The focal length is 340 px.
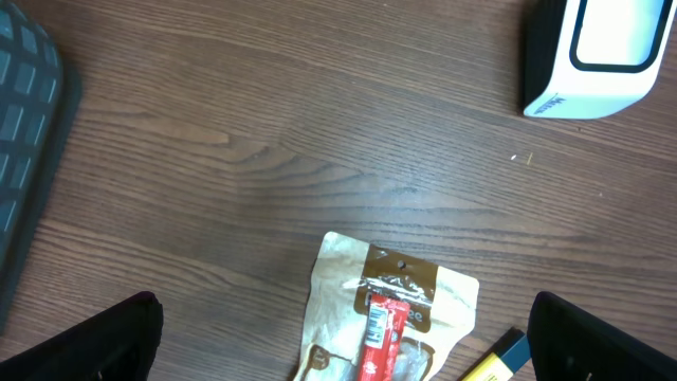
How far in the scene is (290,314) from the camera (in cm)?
32.6

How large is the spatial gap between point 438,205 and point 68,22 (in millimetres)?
405

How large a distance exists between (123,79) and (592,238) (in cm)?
48.7

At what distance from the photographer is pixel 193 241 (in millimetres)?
328

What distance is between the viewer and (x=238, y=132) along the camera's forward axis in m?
0.333

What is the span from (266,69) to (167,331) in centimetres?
26.9

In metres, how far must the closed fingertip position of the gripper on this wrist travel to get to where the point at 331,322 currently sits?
0.228

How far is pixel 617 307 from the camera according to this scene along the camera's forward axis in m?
0.334

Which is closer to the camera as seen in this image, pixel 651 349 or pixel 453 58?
pixel 651 349

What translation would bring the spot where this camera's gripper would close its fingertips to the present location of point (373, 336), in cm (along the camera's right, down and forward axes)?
(2.9, 9.0, 19.7)

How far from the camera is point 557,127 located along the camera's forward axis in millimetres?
339

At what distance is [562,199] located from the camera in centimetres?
33.7

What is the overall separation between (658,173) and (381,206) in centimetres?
28.1

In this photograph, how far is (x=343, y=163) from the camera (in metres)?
0.333

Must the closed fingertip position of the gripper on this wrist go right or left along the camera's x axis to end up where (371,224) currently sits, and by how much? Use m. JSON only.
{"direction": "right", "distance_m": 0.031}

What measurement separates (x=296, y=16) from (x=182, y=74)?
0.413 ft

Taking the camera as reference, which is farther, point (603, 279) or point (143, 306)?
point (603, 279)

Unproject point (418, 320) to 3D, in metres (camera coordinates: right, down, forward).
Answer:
(0.068, 0.113, 0.302)

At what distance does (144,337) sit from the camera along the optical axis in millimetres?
86

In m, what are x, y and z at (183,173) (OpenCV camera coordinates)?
(-0.152, -0.018, 0.330)

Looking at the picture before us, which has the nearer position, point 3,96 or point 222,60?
point 3,96

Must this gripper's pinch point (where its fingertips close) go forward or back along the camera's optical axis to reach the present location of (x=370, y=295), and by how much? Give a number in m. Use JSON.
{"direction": "forward", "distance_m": 0.208}

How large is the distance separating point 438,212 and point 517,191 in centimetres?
8.2

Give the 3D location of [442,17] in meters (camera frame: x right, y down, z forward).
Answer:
(0.102, -0.174, 0.342)

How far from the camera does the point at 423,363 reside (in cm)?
30.7

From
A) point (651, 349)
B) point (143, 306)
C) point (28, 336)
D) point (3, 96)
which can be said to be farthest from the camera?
point (28, 336)

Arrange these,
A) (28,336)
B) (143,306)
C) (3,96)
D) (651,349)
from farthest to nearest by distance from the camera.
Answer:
(28,336)
(3,96)
(143,306)
(651,349)
